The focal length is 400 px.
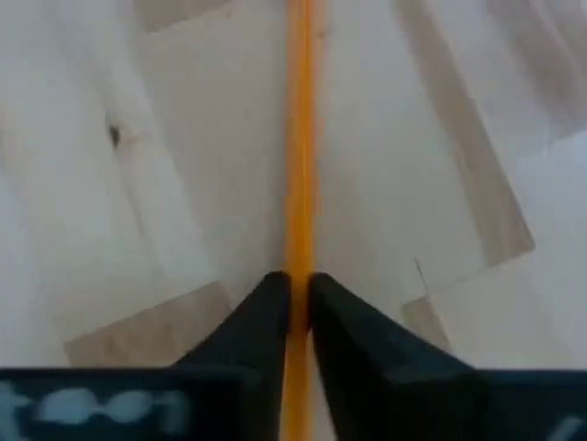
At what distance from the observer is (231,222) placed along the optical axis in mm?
99

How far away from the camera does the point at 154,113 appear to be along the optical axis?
98 mm

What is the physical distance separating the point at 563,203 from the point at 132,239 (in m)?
0.109

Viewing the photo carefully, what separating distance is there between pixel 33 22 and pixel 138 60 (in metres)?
0.029

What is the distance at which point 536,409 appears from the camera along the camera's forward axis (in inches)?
1.49

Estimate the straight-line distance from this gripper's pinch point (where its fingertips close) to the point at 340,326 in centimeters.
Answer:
3.2

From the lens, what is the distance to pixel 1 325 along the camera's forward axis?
0.305 feet

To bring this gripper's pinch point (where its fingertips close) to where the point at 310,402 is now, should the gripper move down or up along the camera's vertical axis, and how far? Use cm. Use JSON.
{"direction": "down", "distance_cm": 2.5}

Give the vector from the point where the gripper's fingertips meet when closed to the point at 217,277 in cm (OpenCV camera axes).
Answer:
(-2.1, -0.6, -1.2)

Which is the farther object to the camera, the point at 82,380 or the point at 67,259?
the point at 67,259

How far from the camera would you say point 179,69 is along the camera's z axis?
98 millimetres

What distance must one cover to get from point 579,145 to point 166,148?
0.344 feet

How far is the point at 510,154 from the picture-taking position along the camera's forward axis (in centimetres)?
10.5

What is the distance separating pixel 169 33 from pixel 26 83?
0.038 meters

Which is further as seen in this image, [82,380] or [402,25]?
[402,25]

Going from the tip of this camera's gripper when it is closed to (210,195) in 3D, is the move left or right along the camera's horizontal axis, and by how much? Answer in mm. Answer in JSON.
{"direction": "left", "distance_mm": 23}

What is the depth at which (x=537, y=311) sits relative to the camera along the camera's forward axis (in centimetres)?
10.4

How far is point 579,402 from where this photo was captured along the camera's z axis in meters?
0.038

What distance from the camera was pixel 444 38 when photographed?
0.341 ft

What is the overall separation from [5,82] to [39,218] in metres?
0.036

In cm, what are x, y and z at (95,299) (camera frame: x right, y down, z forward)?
(-4.9, 2.0, 9.5)

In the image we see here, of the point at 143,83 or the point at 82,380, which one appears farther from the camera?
the point at 143,83

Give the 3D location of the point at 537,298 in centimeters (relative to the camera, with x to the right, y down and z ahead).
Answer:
(6.2, 2.0, 10.4)

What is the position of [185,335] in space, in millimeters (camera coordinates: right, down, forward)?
(-27, 29, 97)

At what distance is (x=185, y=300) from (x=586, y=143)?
10.9 centimetres
